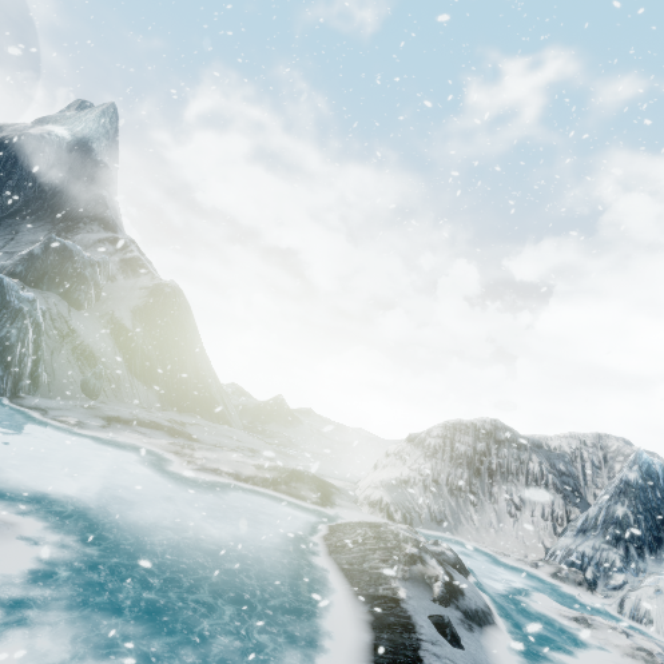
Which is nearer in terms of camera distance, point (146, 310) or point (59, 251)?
point (59, 251)

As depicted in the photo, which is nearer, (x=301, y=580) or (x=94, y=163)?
(x=301, y=580)

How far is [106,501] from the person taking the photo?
383 inches

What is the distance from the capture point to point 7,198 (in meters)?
38.5

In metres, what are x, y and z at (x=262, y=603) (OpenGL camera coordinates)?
(-1.20, -4.66, -7.01)

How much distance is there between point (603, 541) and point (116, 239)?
42120 mm

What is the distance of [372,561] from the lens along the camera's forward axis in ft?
30.0

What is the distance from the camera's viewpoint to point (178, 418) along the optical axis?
86.6 feet

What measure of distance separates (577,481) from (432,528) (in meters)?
8.69

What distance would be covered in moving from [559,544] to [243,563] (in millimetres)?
13415

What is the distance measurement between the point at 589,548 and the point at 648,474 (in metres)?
5.08

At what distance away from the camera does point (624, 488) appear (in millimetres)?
17547

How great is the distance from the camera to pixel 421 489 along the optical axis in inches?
712

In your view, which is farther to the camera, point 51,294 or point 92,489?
point 51,294

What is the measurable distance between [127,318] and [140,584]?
92.0ft

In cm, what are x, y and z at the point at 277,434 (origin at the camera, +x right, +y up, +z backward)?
(-481, -895, -3605)

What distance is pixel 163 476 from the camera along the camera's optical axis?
1325 cm

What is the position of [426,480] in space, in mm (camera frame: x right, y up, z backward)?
(4034, -6475, -18539)

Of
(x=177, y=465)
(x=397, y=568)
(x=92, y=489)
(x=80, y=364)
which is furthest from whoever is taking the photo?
(x=80, y=364)

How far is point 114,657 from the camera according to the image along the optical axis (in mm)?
4587

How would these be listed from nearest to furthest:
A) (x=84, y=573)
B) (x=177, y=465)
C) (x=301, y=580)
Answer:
(x=84, y=573)
(x=301, y=580)
(x=177, y=465)

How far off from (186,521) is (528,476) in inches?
629

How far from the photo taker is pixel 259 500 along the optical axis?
45.8ft
